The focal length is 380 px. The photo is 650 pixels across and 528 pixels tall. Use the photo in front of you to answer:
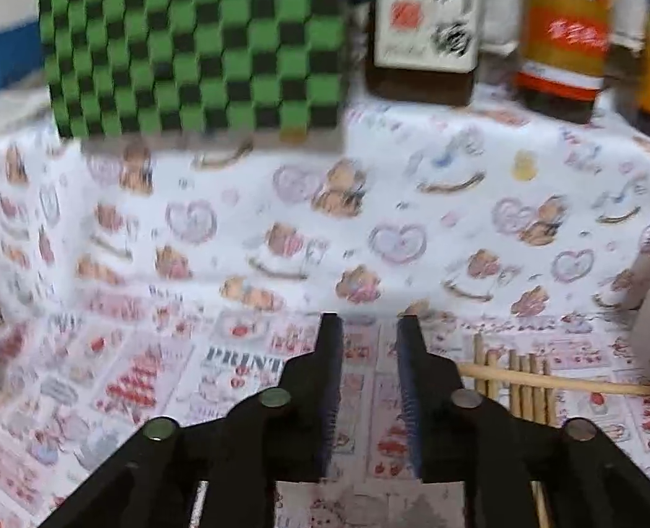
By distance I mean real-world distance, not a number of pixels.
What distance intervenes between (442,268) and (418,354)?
0.513ft

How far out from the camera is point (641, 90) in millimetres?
189

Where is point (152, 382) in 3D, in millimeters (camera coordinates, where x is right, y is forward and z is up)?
(-114, 225, -80)

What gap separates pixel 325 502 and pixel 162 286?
7.62 inches

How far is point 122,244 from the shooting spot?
256mm

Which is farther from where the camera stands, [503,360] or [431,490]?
[503,360]

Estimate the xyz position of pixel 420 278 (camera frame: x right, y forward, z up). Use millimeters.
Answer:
(64, 251, -10)

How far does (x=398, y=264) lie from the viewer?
24.6 centimetres

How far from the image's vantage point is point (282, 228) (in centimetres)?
23.6

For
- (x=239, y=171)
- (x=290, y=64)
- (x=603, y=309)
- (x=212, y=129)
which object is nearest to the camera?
(x=290, y=64)

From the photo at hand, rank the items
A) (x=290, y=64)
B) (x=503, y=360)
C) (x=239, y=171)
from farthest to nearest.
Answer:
(x=503, y=360)
(x=239, y=171)
(x=290, y=64)

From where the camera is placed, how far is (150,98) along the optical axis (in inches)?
6.60

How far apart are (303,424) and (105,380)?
210 mm

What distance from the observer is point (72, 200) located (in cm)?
23.1

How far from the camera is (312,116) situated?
0.555ft

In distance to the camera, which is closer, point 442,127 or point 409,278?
point 442,127

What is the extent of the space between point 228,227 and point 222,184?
3.1 cm

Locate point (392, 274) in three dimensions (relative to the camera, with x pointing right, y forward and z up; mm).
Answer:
(45, 252, -7)

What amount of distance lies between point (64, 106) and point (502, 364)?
0.322 meters

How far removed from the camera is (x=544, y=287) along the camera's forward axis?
248 mm

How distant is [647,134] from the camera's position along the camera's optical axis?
195 millimetres

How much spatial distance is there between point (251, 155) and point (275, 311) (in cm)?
12.2

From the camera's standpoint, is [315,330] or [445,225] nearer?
[445,225]
